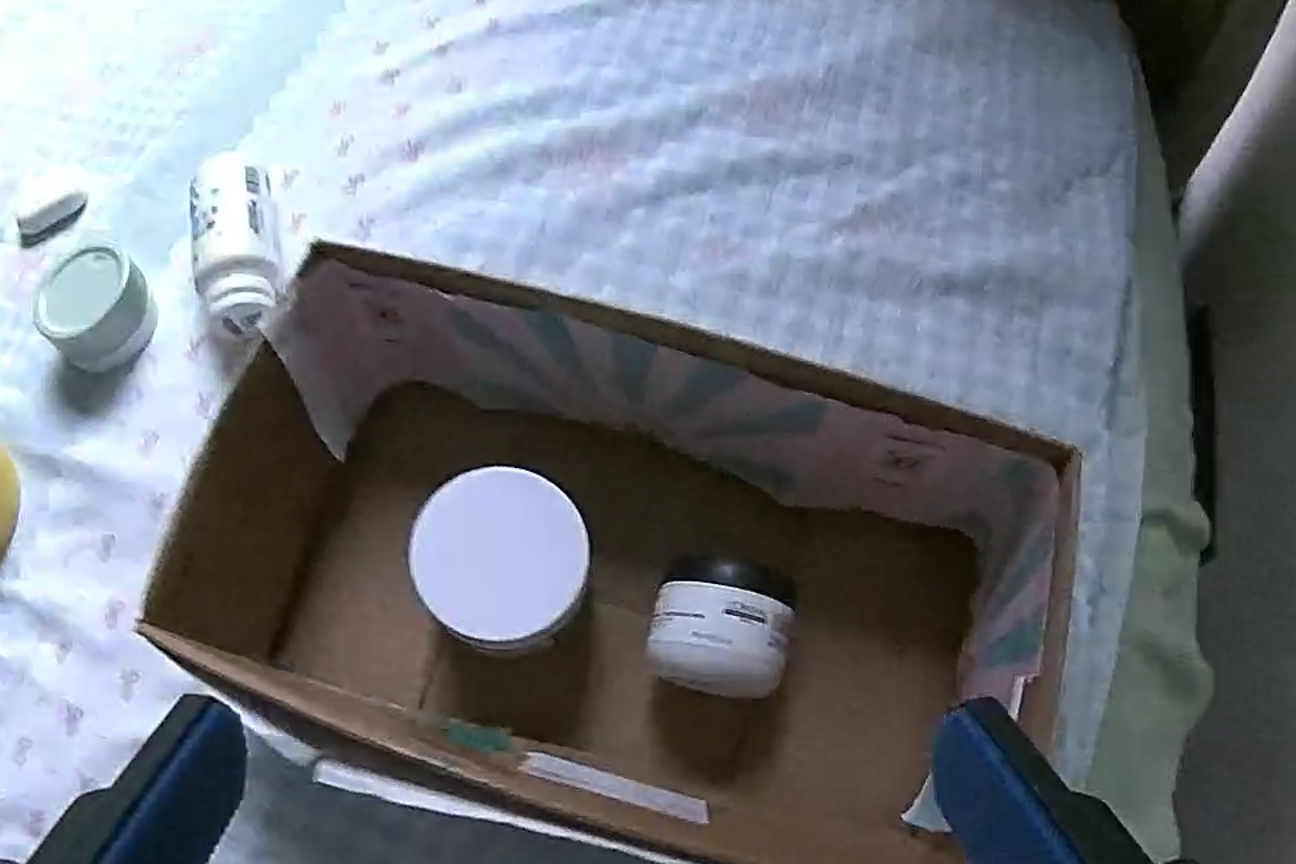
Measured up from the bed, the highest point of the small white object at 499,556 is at 5.0 cm.
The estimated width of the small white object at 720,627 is 5.3 cm.
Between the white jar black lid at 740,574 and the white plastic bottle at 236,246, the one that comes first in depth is the white jar black lid.
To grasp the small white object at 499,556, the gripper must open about 7.1 cm.
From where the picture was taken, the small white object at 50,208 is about 44.9 cm away.
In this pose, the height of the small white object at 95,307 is 3.0 cm.
